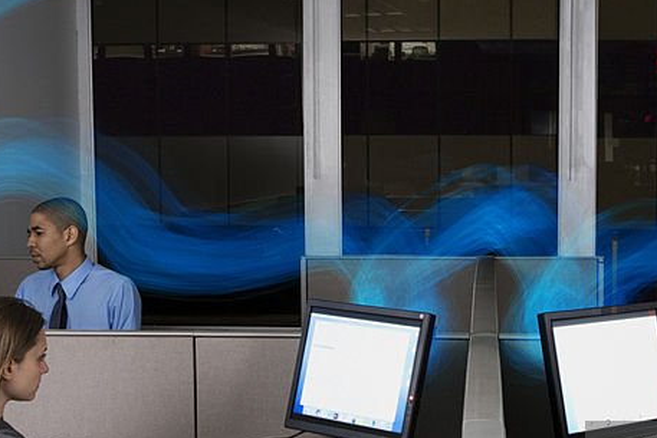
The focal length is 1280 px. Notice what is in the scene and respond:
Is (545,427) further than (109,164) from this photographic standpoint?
No

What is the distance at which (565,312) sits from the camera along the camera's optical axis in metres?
2.70

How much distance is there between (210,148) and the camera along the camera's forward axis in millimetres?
6940

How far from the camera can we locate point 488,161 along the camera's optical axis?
6755 millimetres

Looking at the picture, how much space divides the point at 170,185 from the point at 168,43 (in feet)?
2.47

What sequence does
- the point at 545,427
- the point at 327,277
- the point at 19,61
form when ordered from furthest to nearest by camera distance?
the point at 19,61
the point at 327,277
the point at 545,427

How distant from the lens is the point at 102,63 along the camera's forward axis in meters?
7.05

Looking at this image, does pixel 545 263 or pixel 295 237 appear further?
pixel 295 237

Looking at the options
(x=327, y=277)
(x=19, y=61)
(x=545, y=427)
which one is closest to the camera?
(x=545, y=427)

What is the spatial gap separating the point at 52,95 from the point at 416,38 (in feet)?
6.15

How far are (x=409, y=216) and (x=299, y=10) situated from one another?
3.98 feet

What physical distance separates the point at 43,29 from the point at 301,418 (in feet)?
13.9

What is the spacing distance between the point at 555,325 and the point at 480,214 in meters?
4.09

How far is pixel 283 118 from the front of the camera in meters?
6.89

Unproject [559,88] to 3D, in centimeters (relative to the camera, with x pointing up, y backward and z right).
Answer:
(68, -669, 121)

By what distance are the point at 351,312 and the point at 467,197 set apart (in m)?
4.12

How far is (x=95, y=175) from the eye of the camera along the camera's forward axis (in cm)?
696

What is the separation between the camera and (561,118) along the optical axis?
6683 millimetres

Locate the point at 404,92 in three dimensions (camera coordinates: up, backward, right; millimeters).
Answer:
(664, -6812, 404)

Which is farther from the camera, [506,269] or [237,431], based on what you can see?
[506,269]

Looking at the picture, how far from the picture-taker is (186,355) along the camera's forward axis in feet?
9.79

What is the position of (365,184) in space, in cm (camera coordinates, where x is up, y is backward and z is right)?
(18, -683, 20)

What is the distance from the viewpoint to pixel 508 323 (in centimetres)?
488
